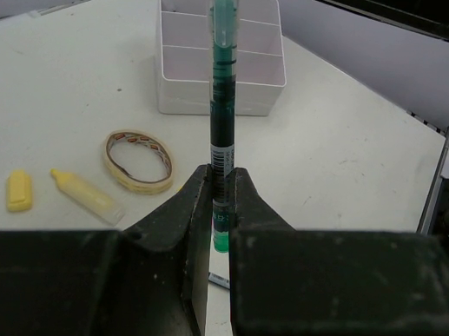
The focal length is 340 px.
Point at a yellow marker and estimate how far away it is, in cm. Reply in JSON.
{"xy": [71, 183], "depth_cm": 39.7}
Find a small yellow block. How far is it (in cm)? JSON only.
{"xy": [19, 183], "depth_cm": 37.5}
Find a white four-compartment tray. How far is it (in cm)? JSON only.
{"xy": [183, 57], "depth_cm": 49.8}
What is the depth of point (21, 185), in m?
0.375
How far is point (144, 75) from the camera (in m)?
0.559
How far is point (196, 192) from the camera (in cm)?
11.0
